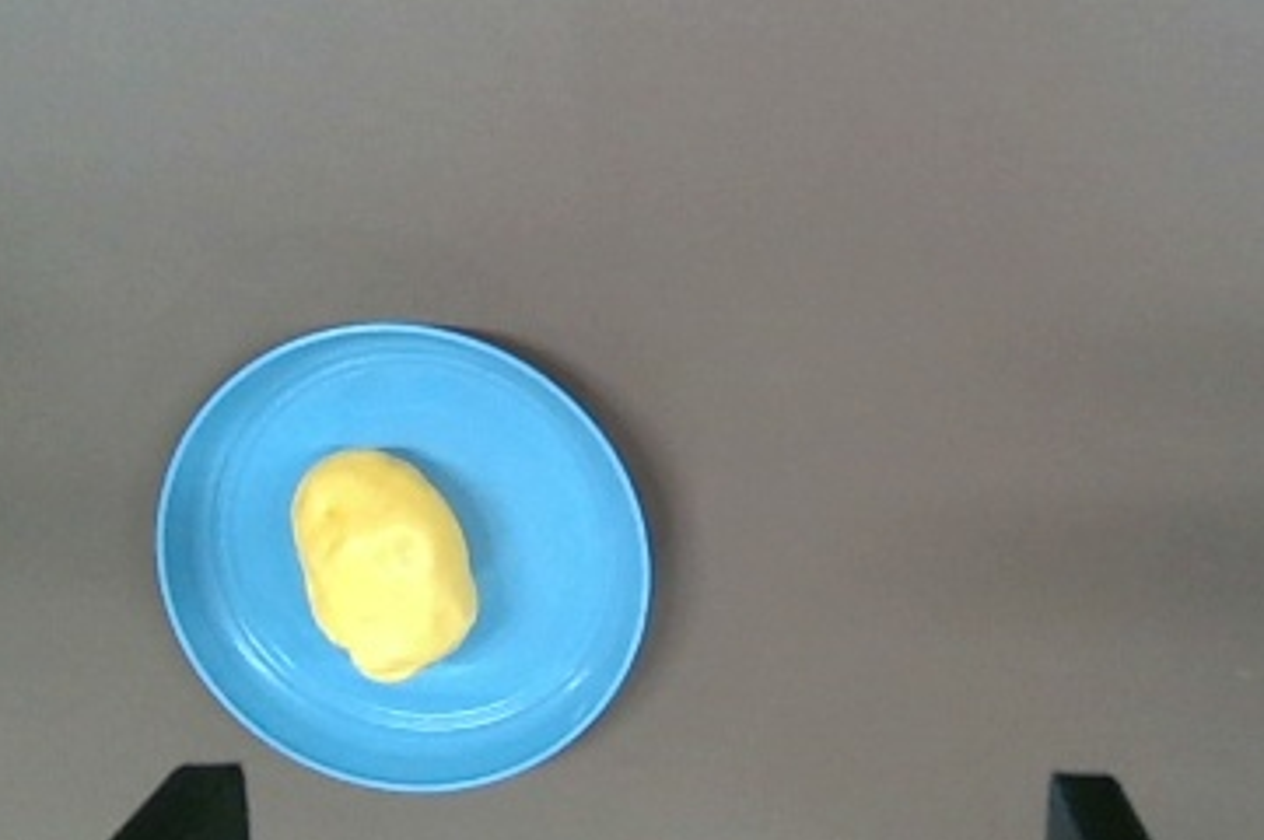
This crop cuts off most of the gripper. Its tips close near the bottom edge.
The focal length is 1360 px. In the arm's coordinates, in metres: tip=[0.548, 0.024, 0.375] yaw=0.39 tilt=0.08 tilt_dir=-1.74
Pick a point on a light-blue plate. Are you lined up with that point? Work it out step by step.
Light-blue plate: at (519, 460)
Spot straight below the gripper: (752, 290)
Gap right in the picture ≈ -0.093 m
Gap up in the picture ≈ -0.067 m
Picture right, in the arm's axes = (cos(yaw), sin(yaw)) = (cos(0.39), sin(0.39)) = (0.925, 0.380)
Picture up, in the arm's axes = (-sin(yaw), cos(yaw)) = (-0.380, 0.925)
Move = gap right × picture right + gap up × picture up = -0.093 × (0.925, 0.380) + (-0.067) × (-0.380, 0.925) = (-0.061, -0.097) m
Target = tip + move = (0.548, 0.024) + (-0.061, -0.097) = (0.487, -0.073) m
Length of the move = √((-0.061)² + (-0.097)²) = 0.115 m
Lined up (within 0.02 m)? 0.115 ≥ 0.02, so no
